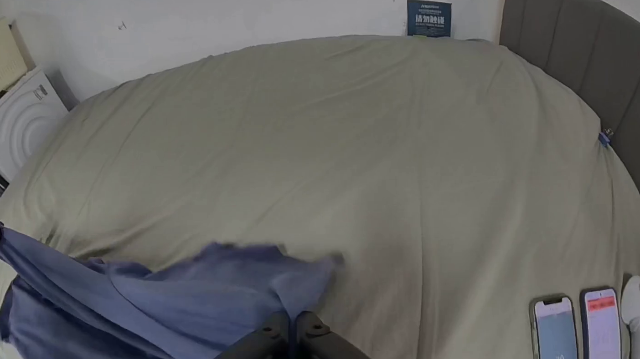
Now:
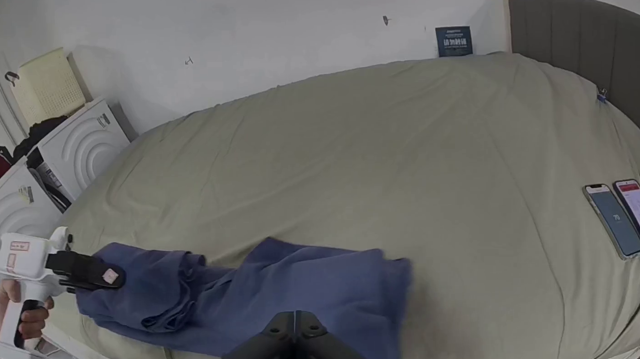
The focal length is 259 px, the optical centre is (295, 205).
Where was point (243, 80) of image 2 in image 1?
[178, 47]
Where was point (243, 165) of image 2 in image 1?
[120, 181]
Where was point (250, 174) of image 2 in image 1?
[120, 197]
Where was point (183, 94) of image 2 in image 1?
[118, 61]
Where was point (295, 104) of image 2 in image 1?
[207, 89]
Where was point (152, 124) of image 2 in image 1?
[90, 93]
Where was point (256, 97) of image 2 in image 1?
[182, 70]
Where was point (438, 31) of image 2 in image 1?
[411, 3]
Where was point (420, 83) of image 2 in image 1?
[360, 73]
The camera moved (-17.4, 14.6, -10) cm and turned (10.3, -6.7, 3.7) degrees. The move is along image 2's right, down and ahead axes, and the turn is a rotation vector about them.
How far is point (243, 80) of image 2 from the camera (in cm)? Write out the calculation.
In image 1: (178, 47)
Lens distortion: too large to triangulate
Estimated depth ~ 118.4 cm
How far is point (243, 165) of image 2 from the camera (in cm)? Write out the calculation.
In image 1: (120, 181)
Lens distortion: too large to triangulate
Estimated depth ~ 57.3 cm
